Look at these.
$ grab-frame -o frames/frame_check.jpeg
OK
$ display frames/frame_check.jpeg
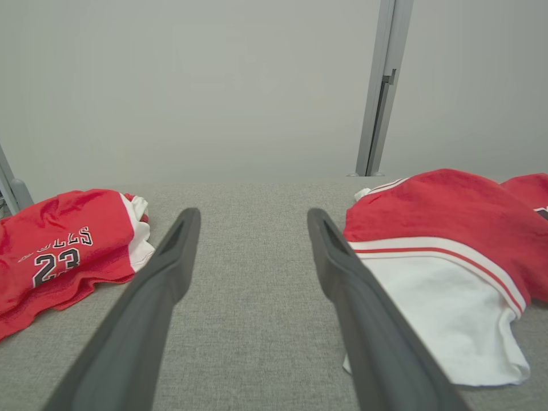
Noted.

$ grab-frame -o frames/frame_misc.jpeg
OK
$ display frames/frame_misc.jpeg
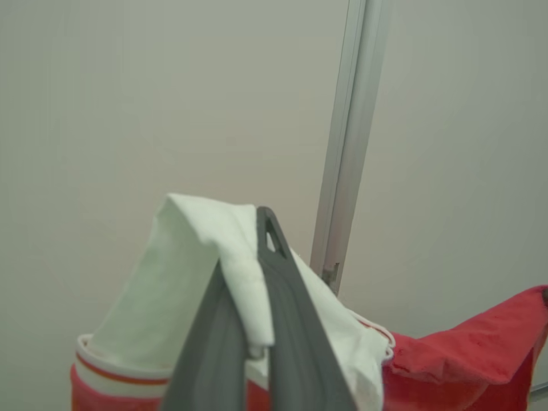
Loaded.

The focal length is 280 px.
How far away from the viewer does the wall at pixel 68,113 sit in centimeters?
28.7

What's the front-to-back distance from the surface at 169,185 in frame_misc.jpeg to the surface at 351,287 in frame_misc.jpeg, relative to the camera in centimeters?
13.7

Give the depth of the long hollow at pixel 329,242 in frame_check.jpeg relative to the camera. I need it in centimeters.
8.9

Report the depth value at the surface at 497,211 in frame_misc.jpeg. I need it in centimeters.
54.4

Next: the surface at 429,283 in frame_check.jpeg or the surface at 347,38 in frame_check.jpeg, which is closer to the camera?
surface at 429,283 in frame_check.jpeg

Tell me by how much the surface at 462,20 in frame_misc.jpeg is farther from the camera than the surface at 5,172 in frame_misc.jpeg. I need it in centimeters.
14.3

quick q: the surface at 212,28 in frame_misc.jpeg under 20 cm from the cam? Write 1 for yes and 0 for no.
0

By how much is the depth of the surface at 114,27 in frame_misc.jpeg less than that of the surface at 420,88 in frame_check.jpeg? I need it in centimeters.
37.8

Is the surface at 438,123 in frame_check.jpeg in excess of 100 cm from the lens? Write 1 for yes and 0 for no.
0

